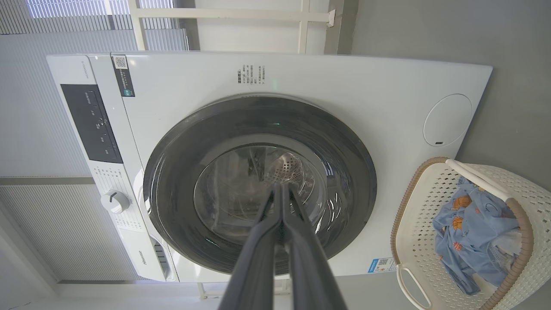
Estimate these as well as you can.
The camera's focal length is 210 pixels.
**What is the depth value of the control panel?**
377 mm

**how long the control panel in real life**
146 mm

